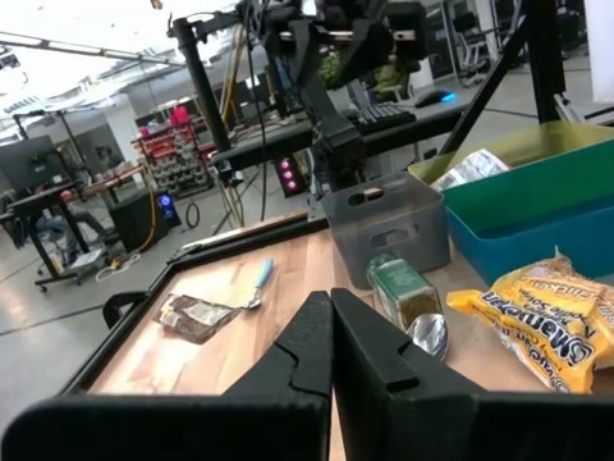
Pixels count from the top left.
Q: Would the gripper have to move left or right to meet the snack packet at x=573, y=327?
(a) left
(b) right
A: (b) right
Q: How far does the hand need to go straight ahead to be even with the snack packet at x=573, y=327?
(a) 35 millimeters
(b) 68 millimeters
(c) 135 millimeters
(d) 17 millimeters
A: (c) 135 millimeters
